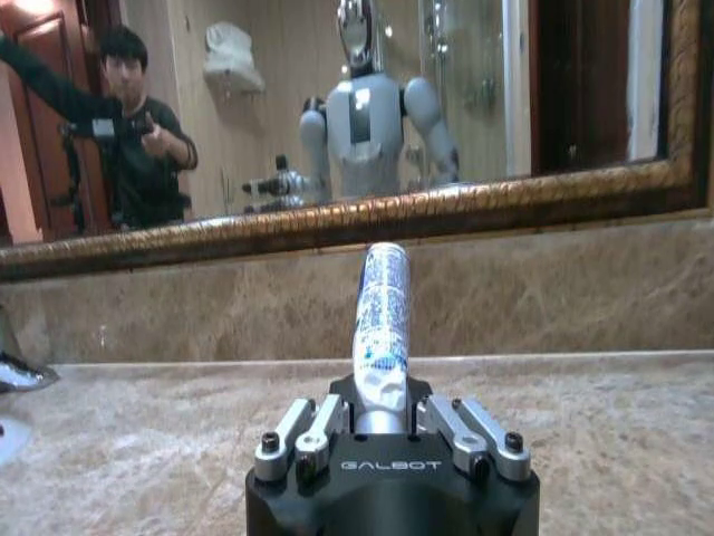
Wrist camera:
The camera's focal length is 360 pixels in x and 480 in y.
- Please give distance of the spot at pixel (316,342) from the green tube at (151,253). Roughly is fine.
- No green tube visible.
